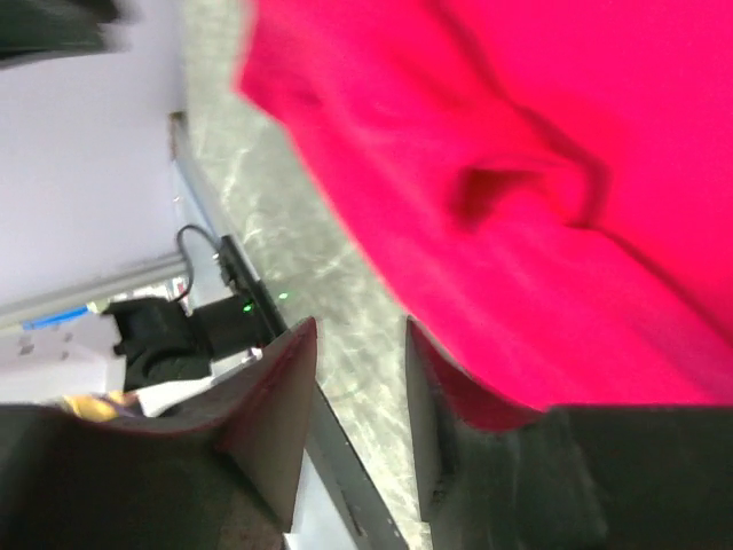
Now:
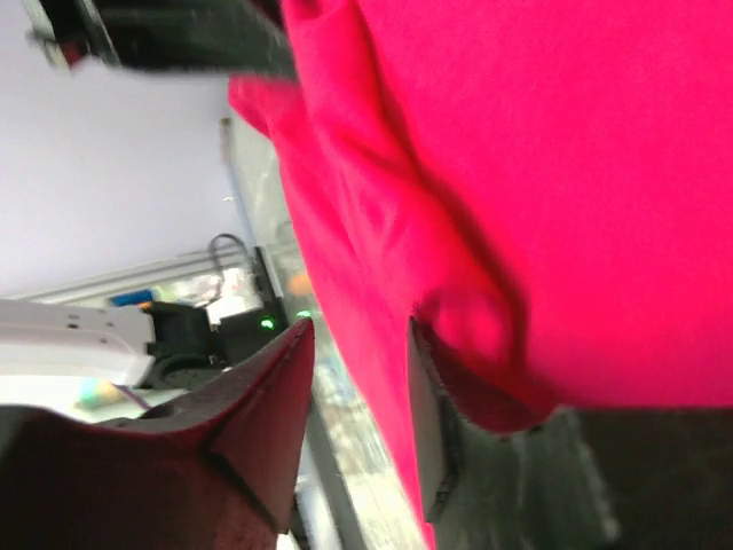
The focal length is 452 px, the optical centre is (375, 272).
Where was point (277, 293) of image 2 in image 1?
[255, 277]
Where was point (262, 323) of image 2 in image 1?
[244, 309]
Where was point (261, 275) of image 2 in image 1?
[234, 262]
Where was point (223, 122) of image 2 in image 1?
[173, 116]
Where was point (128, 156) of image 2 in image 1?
[67, 155]
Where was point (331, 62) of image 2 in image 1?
out of view
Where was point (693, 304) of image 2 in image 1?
out of view
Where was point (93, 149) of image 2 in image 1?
[26, 147]
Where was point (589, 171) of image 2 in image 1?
out of view
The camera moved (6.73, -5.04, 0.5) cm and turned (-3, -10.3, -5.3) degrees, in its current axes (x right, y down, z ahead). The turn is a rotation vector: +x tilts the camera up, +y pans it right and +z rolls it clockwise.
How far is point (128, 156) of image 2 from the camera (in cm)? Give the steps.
Same point in image 1: (67, 155)
Lens distortion: small
With the camera's turn undone = (67, 155) rotated by (3, 10.3, 5.3) degrees = (182, 119)
Shift in x = 182 - 128 = 54 px
Pixels from centre = 182 - 375 = -193 px
Depth = (focal length * move right - pixels from centre * move ahead) / shift = (452 * 6.73 - (-193) * 0.5) / 54 = (3041.96 - (-96.5)) / 54 = 3138.46 / 54 = 58.1 cm
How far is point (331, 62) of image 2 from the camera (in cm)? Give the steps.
Same point in image 1: out of view, so can't triangulate
Depth by eye ~ 14.7 cm
